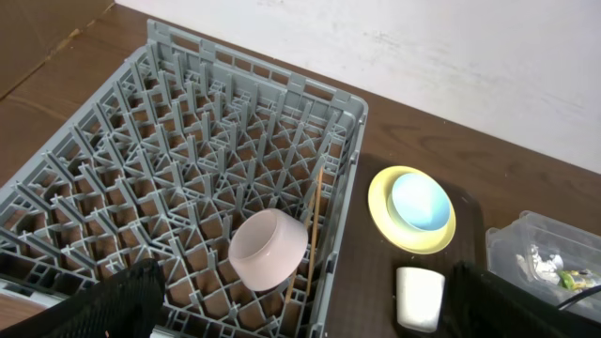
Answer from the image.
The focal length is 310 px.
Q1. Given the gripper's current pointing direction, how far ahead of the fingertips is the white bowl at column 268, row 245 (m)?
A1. About 0.241 metres.

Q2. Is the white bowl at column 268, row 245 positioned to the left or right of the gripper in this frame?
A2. Left.

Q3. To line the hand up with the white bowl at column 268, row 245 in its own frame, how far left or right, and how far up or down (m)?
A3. 0.044 metres left, 0.191 metres down.

